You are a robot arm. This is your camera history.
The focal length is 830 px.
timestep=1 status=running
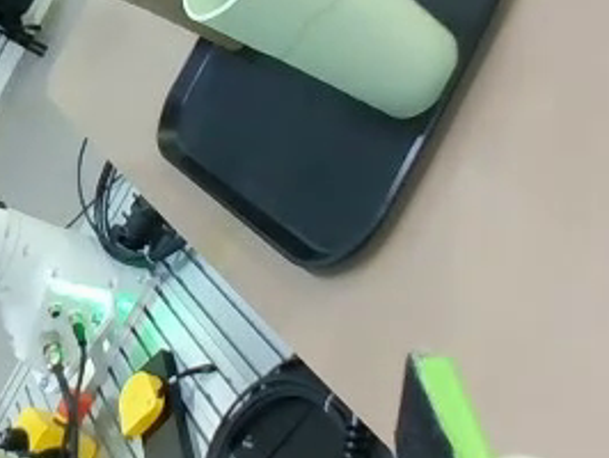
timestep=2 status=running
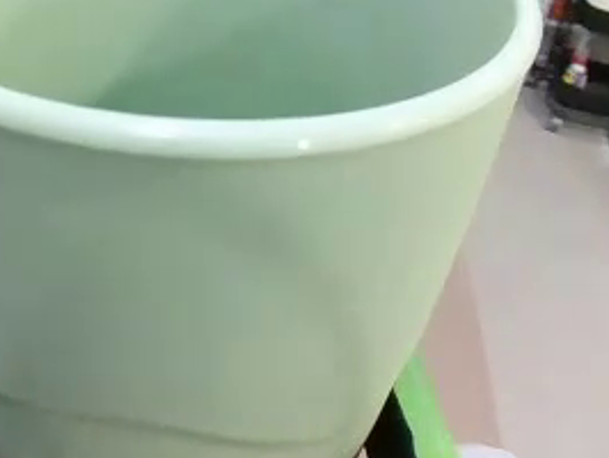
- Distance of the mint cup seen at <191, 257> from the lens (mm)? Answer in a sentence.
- The estimated depth of the mint cup seen at <191, 257> from the camera is 74 millimetres.
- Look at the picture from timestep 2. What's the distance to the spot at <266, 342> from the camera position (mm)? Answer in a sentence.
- The camera is separated from the spot at <266, 342> by 85 millimetres.
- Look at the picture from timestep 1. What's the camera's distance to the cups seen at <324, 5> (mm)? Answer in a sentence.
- The photo places the cups seen at <324, 5> at a depth of 436 millimetres.
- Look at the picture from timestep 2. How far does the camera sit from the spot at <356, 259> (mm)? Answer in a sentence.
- The distance from the camera to the spot at <356, 259> is 82 millimetres.
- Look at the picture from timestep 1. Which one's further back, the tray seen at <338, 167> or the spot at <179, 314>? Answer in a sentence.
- Of the tray seen at <338, 167> and the spot at <179, 314>, the more remote from the camera is the spot at <179, 314>.
